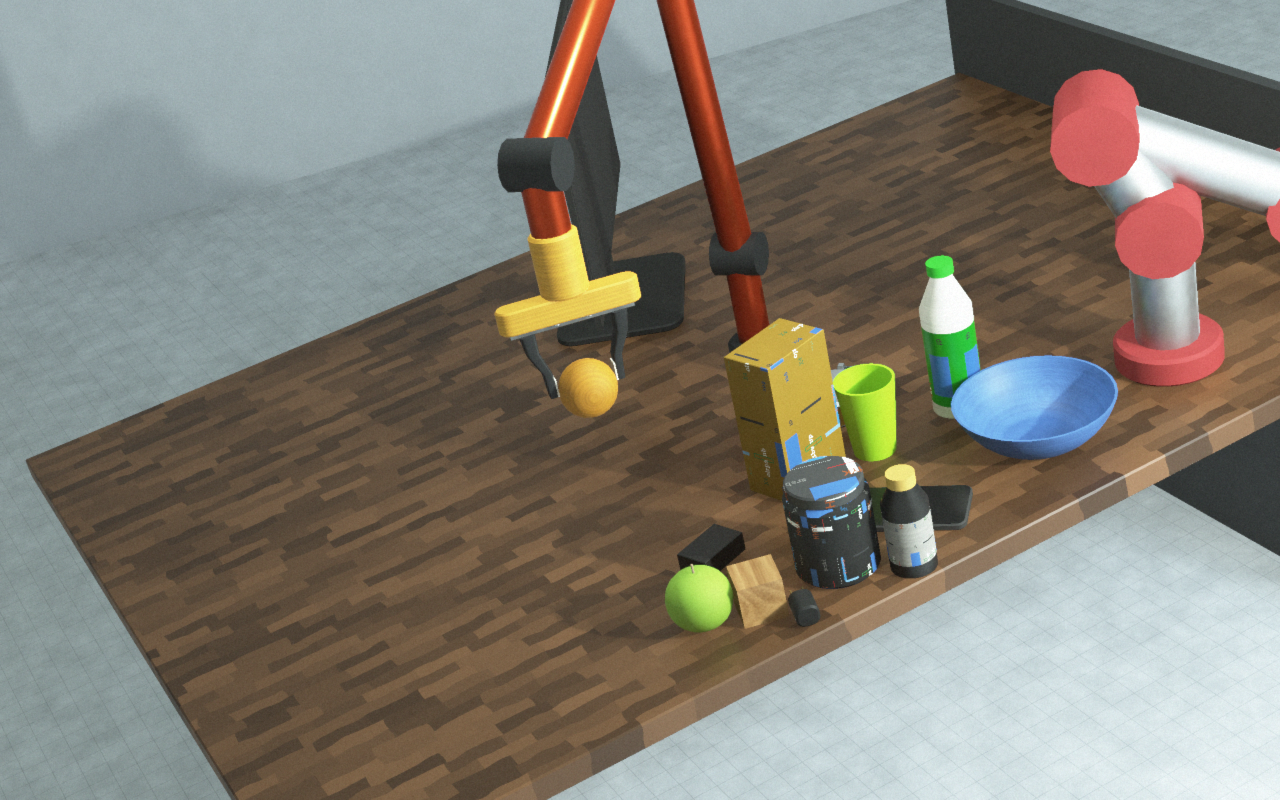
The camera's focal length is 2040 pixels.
Can you estimate how far the cup at (868, 409) is from the jar at (830, 522), in metres? Just the number.
0.24
Can you estimate how far the bottle at (907, 524) is from the block at (758, 591), in metres? Just the number.
0.16
Can you estimate how far the point at (478, 169) is from the point at (1256, 465), in metres? Just the number.
2.41
Can you estimate how far the point at (1127, 224) is from the point at (611, 329), in metres? Just the number.
0.74
Can you estimate how far the point at (753, 292) is from the point at (565, 330), in metres? Just the number.
0.33
depth check: the point at (565, 330) vs the block at (758, 591), which is farther
point at (565, 330)
How much extra distance from the camera does the point at (611, 329) have compared with the jar at (830, 522), in metres? Just the number.
0.63
